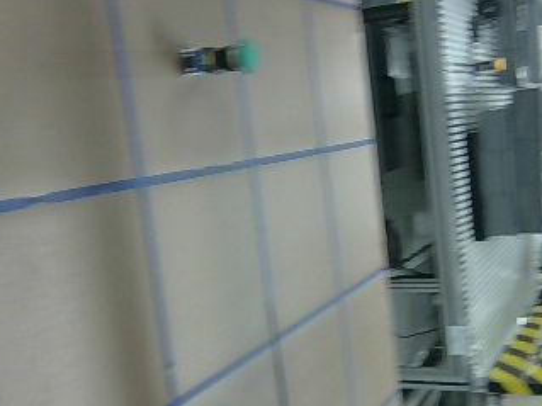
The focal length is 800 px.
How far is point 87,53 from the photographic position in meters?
0.758

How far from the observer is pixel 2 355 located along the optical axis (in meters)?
0.639

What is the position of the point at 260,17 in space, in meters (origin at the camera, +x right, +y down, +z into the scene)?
(-0.012, -0.241, 1.053)

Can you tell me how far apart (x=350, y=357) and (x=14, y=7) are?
0.750m

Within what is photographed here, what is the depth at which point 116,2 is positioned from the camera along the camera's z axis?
31.42 inches

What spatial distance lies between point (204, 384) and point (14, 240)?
303 mm

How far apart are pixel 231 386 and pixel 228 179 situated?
0.244 m

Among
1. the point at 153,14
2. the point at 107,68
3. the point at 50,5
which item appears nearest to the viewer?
the point at 50,5

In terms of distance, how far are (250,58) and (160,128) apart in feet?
0.452

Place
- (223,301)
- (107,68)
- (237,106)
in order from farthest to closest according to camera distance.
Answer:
1. (237,106)
2. (223,301)
3. (107,68)

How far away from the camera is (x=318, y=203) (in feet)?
3.837

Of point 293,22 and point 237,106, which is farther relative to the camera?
point 293,22

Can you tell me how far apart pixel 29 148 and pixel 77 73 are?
95 millimetres

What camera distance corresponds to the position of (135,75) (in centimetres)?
81.8

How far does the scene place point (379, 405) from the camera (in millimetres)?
1303

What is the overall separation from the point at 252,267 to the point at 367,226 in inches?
15.12

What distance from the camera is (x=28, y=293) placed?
66.9cm

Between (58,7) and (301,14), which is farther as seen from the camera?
(301,14)

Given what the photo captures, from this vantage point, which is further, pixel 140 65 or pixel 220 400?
pixel 220 400

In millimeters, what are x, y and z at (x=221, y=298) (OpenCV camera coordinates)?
(-56, 110, 920)

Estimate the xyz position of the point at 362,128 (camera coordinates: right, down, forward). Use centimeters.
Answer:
(15.5, -12.5, 133.5)

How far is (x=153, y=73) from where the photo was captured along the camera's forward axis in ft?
2.769

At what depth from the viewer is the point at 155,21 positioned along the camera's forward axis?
85.3cm
